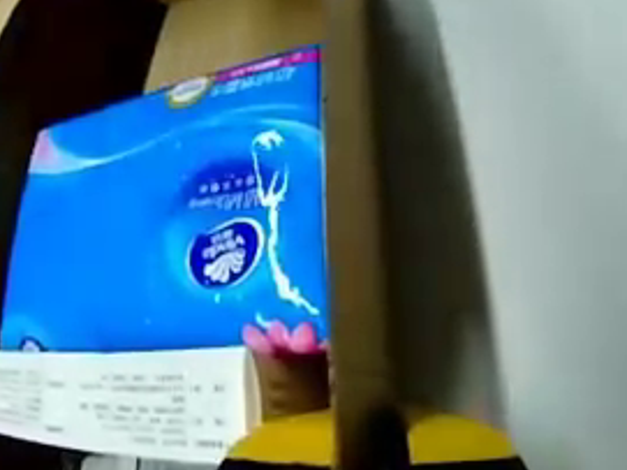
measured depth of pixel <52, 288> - 14.9 cm
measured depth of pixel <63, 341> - 14.1 cm
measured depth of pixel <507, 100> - 18.7 cm
